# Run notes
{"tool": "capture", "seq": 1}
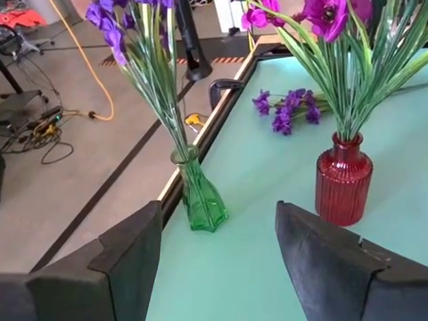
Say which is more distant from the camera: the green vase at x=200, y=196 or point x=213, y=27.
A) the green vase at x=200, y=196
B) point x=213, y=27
B)
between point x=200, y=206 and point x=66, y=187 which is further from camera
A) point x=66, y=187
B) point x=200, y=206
A)
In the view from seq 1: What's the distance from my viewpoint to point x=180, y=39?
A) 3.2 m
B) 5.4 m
A)
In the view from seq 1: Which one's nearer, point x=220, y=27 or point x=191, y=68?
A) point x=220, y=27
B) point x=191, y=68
B)
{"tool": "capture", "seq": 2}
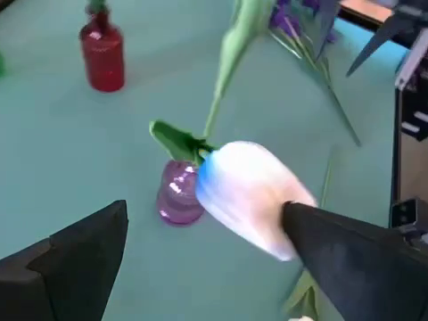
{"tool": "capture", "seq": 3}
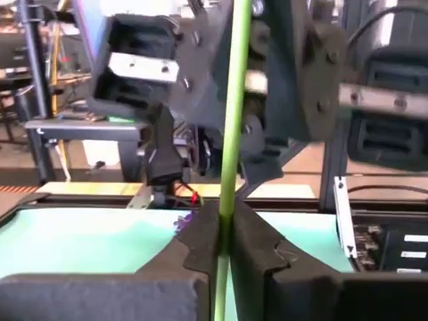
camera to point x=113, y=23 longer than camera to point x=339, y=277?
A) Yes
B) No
A)
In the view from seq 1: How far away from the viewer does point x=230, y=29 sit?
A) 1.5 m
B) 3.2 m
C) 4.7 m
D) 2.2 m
B)
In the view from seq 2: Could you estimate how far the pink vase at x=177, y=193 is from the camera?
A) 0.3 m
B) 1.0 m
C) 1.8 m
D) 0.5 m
A)
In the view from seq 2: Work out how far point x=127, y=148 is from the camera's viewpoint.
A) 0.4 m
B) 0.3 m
A)
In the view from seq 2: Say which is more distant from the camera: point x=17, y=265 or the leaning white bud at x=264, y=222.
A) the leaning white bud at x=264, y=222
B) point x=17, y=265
A)
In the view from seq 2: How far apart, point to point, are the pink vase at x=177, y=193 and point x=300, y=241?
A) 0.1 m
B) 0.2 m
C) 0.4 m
B)
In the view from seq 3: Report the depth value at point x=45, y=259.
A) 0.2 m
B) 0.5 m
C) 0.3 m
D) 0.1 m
B)
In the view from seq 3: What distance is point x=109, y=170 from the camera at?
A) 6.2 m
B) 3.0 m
B)
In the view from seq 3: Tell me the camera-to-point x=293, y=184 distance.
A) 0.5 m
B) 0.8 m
B)
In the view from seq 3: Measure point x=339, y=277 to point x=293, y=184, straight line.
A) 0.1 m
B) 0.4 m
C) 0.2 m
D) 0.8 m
D)
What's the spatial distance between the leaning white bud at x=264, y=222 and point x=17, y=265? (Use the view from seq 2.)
0.1 m.
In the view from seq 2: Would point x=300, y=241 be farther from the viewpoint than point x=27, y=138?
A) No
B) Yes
A)
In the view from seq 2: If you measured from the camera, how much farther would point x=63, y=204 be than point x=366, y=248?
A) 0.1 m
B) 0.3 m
B)
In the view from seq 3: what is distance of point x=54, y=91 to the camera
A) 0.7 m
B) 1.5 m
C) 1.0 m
C)
